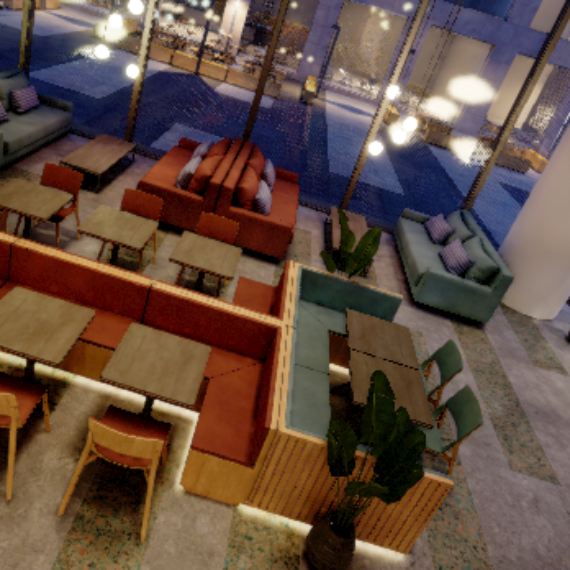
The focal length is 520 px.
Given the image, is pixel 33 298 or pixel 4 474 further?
pixel 33 298

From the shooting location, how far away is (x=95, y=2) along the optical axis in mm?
25264

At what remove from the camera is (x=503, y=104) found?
31.8 metres

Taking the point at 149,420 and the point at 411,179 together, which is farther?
the point at 411,179

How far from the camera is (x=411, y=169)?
51.8ft

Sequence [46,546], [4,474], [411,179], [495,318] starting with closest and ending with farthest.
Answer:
[46,546]
[4,474]
[495,318]
[411,179]

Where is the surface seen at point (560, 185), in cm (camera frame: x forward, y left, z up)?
(753, -384, 143)

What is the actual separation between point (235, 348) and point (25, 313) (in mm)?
1728

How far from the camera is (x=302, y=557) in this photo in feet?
12.3

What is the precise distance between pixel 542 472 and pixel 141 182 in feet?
18.0

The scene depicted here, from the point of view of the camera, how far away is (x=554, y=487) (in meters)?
5.21

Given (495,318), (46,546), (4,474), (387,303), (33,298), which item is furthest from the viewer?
(495,318)

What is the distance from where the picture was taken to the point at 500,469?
517 centimetres

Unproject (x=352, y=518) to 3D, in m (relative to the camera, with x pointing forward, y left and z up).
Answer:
(3.51, -0.41, -1.46)

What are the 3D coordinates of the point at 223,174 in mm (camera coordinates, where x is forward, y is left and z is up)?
(6944, 850, 1523)

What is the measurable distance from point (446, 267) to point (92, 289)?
5.14 metres

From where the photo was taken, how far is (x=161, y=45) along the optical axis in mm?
20117

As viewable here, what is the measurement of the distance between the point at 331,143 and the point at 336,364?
11.3m

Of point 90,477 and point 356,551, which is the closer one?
point 90,477

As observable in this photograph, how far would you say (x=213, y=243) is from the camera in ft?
17.8

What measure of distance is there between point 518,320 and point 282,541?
564 centimetres

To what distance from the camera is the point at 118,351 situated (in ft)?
12.0

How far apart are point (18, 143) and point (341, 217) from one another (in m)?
4.66
